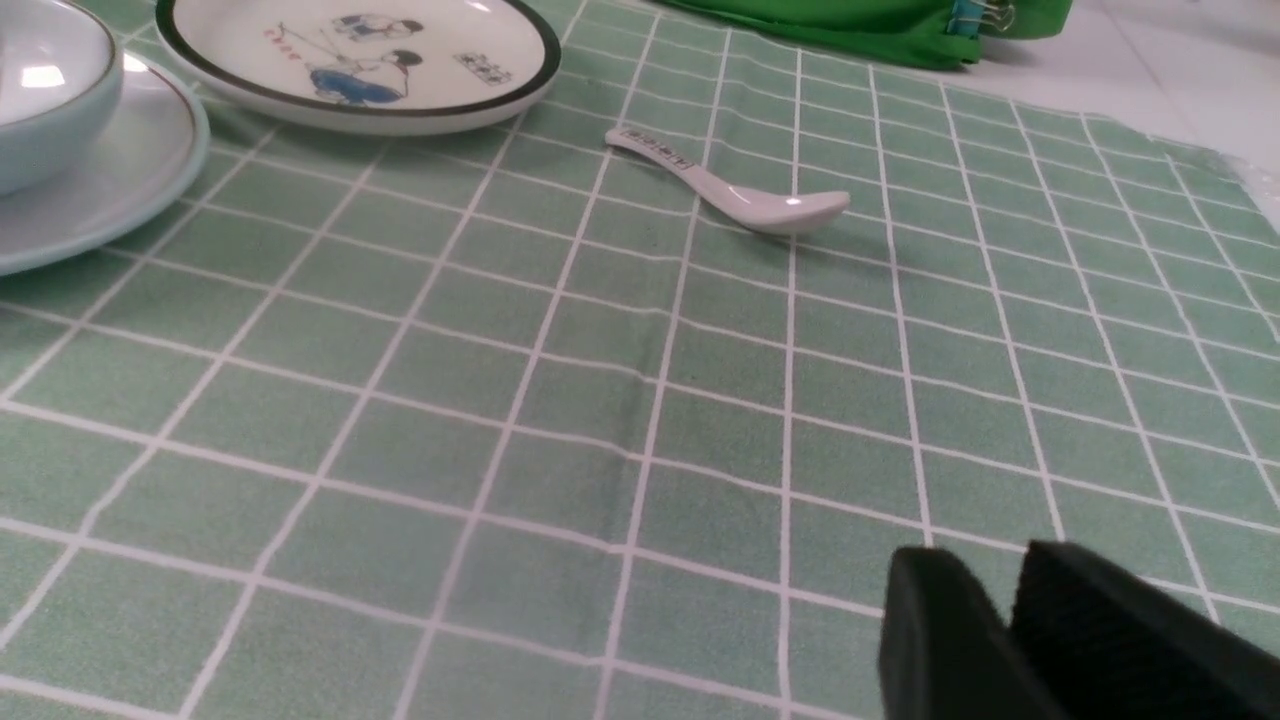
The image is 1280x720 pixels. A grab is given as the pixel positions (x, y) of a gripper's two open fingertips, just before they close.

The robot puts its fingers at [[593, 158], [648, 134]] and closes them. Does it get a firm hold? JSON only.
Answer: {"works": false, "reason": "off_balance"}

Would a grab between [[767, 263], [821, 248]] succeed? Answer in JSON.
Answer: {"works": false, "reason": "finger_hits_object"}

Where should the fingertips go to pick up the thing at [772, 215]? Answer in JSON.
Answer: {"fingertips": [[640, 189], [746, 178]]}

